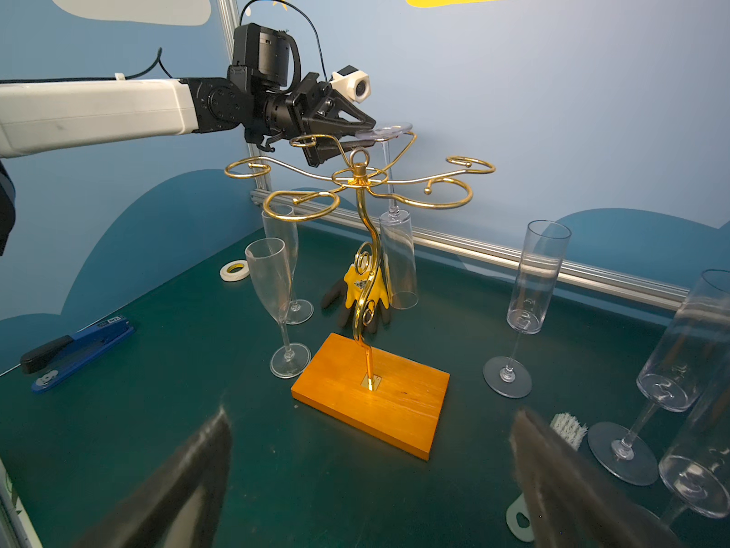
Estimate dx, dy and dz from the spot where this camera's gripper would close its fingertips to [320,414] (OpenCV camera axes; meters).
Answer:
(-0.065, 0.146, 0.365)

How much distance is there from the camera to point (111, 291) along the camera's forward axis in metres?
0.72

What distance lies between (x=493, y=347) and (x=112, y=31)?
932 millimetres

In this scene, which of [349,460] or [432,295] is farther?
[432,295]

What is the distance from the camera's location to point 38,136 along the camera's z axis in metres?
0.28

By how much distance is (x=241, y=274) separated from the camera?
745 millimetres

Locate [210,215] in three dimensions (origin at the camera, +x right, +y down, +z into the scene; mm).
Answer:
(-443, -160, 871)

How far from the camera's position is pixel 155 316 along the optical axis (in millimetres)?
651

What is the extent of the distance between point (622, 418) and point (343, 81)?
1.884 feet

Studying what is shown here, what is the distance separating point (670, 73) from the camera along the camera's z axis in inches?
16.28

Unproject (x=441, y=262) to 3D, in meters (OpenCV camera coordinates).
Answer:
(0.189, -0.029, 0.755)

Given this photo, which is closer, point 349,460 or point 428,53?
point 349,460

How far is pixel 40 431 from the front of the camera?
467 mm

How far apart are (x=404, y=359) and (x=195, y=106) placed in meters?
0.44

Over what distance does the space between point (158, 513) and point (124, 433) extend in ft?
1.71

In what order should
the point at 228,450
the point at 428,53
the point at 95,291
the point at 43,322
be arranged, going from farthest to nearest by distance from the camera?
the point at 95,291, the point at 43,322, the point at 428,53, the point at 228,450

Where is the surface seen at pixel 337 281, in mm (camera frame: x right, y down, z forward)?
(-64, 13, 718)

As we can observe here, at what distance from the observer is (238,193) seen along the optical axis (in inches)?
36.52

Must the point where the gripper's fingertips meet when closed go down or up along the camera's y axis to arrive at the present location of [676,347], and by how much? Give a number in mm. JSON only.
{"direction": "down", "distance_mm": 25}

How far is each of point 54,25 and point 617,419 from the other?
108.7 cm

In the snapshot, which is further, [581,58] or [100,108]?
[581,58]

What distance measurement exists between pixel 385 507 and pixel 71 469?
1.348ft

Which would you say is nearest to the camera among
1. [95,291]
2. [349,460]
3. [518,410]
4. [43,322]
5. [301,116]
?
[301,116]

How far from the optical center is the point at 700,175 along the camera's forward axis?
45.2 centimetres

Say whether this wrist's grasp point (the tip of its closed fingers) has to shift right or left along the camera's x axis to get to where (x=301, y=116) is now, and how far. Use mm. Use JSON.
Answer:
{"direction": "left", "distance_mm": 82}

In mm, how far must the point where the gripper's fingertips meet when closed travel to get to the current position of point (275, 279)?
359

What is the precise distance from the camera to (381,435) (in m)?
0.42
